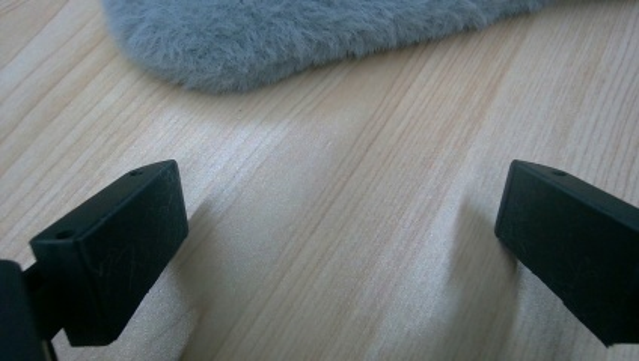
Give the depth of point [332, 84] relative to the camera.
11.7 centimetres
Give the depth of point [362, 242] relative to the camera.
9.5 centimetres
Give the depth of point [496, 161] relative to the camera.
10.6 centimetres
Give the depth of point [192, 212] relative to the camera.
9.8 centimetres
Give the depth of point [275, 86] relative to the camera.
11.6 centimetres
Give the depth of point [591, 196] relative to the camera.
6.4 centimetres
